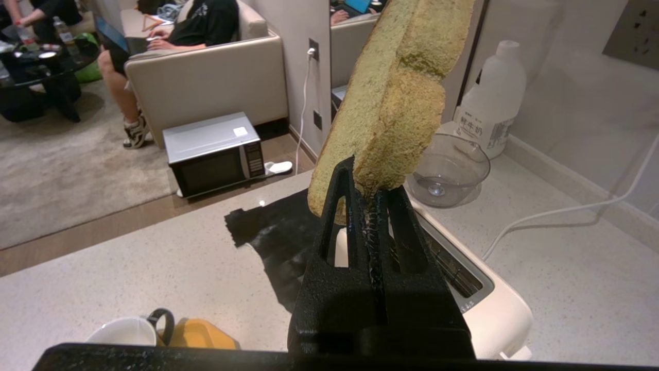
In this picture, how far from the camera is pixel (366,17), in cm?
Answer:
205.8
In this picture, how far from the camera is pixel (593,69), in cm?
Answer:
57.6
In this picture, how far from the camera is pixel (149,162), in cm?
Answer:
200.5
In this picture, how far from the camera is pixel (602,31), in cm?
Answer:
55.0
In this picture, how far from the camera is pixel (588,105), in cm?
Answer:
60.3
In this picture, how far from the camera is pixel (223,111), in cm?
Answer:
192.7
